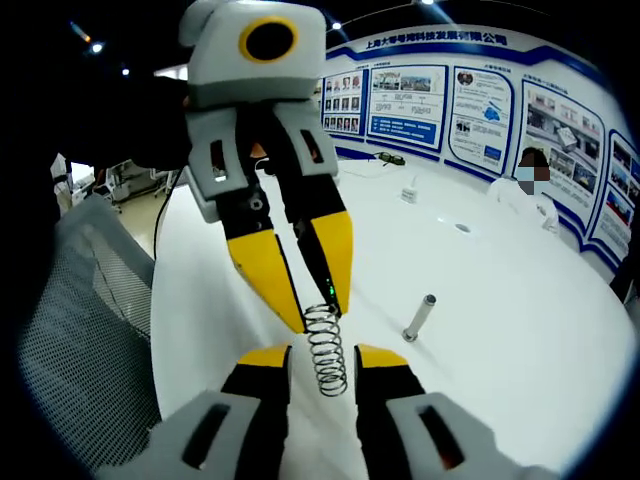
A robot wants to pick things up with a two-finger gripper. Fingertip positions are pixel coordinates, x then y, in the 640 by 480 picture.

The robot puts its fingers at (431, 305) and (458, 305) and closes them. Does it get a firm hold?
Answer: No

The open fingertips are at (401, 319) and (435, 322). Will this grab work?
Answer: Yes

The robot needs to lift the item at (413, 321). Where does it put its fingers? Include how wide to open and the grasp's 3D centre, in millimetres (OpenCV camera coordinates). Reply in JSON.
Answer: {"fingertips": [[405, 314], [432, 326]], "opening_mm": 30, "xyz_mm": [90, 70, 176]}

